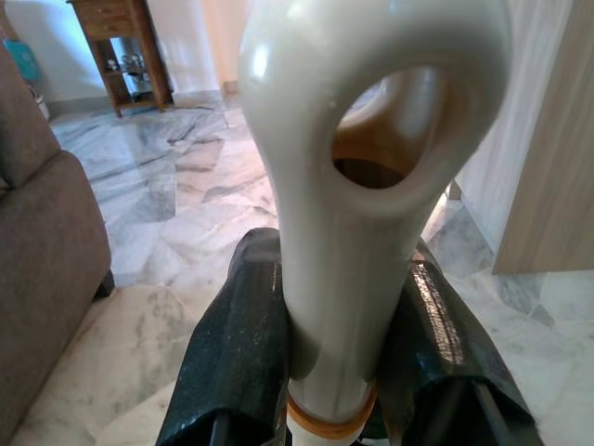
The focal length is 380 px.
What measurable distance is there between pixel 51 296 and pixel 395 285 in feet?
3.246

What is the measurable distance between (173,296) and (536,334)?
966mm

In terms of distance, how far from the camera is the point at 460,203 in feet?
4.405

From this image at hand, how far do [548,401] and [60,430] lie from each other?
104.7cm

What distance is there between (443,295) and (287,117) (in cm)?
4.4

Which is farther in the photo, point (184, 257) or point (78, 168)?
point (184, 257)

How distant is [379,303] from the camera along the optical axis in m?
0.062

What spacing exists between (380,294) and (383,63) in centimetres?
3.5

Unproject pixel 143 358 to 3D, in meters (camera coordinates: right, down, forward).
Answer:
(-0.396, 0.345, 0.954)

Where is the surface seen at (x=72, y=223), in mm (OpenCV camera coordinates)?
(-554, 5, 920)

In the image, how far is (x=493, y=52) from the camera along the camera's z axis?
0.193 ft

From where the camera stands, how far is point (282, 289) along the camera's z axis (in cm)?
6.9

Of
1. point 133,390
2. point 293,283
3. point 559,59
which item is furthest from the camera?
point 133,390

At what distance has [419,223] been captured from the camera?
63mm

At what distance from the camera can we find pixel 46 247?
0.841 meters

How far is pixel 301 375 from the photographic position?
0.244ft

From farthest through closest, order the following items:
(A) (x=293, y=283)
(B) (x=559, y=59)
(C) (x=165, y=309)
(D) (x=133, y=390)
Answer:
(C) (x=165, y=309) > (D) (x=133, y=390) > (B) (x=559, y=59) > (A) (x=293, y=283)

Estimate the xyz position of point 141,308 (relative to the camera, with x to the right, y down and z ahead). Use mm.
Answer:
(-459, 253, 1093)

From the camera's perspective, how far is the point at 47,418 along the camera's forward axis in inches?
33.72

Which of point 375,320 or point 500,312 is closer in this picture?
point 375,320

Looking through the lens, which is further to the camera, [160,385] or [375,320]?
[160,385]

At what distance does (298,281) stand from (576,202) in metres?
1.075

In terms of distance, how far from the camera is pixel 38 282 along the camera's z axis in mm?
818
